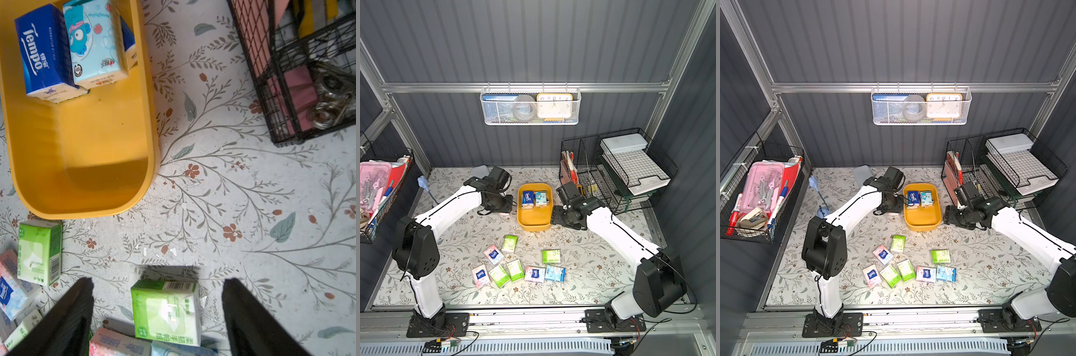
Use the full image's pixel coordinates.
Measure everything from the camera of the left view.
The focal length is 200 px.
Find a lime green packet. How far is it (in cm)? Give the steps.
Location: (166, 310)
Endpoints: (133, 311), (200, 313)
Span in pixels = sqrt((200 - 133)^2 + (313 - 311)^2) = 67 px
Physical span: about 7.5 cm
Depth = focal length * physical span / span in pixels = 200 * 7.5 / 67 = 22.4 cm
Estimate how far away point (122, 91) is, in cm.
24.5
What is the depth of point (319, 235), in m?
0.199
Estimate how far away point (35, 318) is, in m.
0.291
